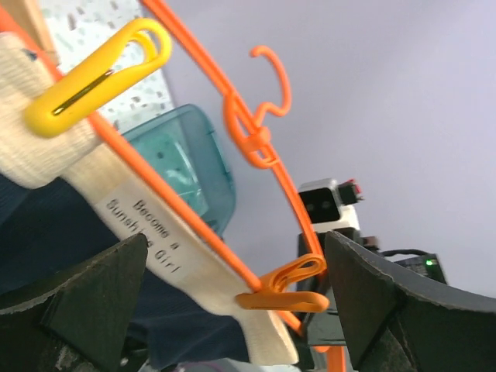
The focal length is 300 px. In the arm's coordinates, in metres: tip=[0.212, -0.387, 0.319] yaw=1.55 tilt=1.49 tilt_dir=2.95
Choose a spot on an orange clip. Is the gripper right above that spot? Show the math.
Orange clip: at (273, 297)
Spot straight below the gripper: (207, 243)
Gap right in the picture ≈ 0.039 m
Gap up in the picture ≈ -0.021 m
Picture right, in the arm's axes = (cos(yaw), sin(yaw)) = (cos(1.55), sin(1.55)) = (0.021, 1.000)
Picture up, in the arm's axes = (-sin(yaw), cos(yaw)) = (-1.000, 0.021)
Move = gap right * picture right + gap up * picture up = 0.039 * (0.021, 1.000) + (-0.021) * (-1.000, 0.021) = (0.022, 0.039) m
New position = tip + move = (0.212, -0.387) + (0.022, 0.039) = (0.234, -0.348) m
Distance to move = sqrt(0.022^2 + 0.039^2) = 0.045 m
Lined up (within 0.02 m)? 0.045 >= 0.02, so no
